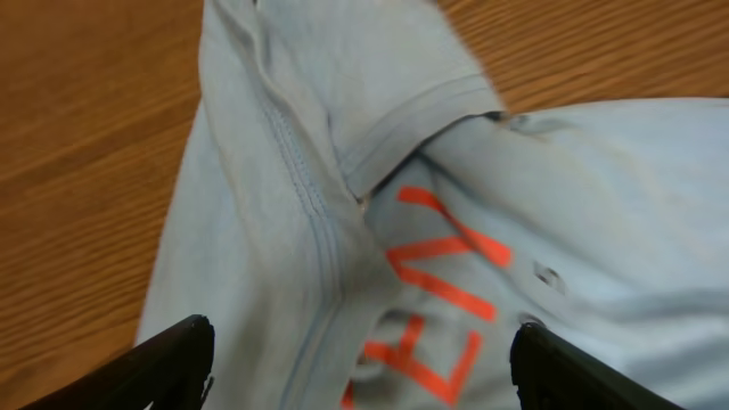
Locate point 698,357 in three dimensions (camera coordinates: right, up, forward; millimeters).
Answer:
(136, -62, 150)

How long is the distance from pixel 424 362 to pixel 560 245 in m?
0.08

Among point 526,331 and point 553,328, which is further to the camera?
point 553,328

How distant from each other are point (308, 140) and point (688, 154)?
168 mm

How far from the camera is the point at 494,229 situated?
0.16 m

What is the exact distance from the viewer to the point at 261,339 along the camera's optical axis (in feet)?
0.54

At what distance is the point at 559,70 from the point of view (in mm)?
167

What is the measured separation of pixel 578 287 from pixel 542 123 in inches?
2.88

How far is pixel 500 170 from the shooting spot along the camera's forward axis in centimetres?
16.2

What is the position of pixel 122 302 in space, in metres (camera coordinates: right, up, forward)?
(-0.115, -0.045, 0.173)

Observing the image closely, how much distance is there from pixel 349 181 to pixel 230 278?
71 millimetres

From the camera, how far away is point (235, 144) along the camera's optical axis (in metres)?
0.18

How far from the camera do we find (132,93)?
18.3 cm

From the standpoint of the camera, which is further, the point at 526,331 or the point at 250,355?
the point at 250,355

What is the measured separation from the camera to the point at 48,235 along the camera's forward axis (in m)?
0.18

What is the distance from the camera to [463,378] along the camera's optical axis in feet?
0.51

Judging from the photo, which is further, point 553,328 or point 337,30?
point 337,30

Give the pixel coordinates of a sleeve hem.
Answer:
(422,108)
